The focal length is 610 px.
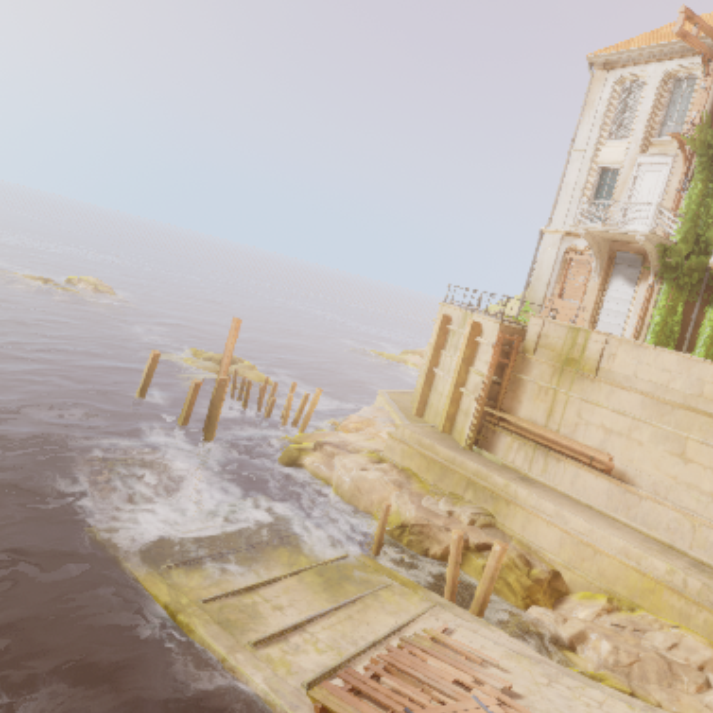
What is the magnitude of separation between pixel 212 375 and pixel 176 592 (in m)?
23.1

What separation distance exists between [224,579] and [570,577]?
1059 centimetres

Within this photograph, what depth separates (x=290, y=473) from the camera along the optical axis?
82.2 ft

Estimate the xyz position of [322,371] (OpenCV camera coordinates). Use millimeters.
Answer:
(-3277, 1074, 53944)

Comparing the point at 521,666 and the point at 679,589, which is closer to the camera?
the point at 521,666

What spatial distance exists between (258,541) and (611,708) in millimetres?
9452

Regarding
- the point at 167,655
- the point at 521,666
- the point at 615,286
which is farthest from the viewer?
the point at 615,286

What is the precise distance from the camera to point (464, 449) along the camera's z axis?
2431 cm

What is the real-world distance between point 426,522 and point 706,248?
1503 centimetres

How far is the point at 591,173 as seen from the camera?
92.6 ft

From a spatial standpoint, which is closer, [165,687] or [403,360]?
[165,687]

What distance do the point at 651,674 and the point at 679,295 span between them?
1391cm

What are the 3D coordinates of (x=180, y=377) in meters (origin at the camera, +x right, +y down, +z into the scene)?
(-10.91, 1.14, 36.54)

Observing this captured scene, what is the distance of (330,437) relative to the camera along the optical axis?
28111mm

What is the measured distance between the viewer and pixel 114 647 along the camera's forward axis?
1341cm

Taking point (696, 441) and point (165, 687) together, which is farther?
point (696, 441)

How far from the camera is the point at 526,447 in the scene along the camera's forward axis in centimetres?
2327

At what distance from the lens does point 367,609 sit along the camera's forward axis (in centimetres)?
1646

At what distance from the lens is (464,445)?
80.8ft

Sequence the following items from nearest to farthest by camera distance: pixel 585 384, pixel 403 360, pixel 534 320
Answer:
pixel 585 384 < pixel 534 320 < pixel 403 360

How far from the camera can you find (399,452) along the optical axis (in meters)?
24.9

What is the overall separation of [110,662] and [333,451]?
1330cm

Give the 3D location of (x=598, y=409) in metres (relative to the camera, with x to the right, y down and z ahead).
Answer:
(8.05, 1.63, 21.83)
